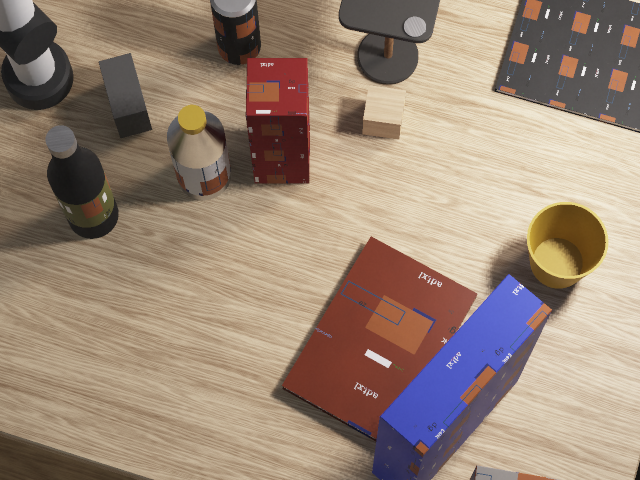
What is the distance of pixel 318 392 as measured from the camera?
170.8 cm

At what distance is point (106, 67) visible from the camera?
1792 mm

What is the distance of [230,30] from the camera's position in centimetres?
176.5

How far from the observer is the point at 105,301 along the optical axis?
5.778ft

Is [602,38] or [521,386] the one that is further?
[602,38]

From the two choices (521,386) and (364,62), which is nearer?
(521,386)

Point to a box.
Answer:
(459, 385)

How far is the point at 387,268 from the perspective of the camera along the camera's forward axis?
1755mm

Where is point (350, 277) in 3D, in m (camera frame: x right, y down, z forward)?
(0.035, 0.043, 1.751)

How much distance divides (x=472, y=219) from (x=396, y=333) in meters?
0.170

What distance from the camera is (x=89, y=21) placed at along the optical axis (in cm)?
187.7

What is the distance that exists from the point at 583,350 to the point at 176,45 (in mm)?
611

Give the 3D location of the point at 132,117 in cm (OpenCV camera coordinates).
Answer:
(-21.8, -14.3, 178.1)

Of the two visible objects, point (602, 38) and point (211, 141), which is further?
point (602, 38)

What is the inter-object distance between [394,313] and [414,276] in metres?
0.050

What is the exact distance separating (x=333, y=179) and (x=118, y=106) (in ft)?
0.871

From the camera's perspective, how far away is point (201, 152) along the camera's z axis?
1.680m

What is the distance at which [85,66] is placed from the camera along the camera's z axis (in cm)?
185.7
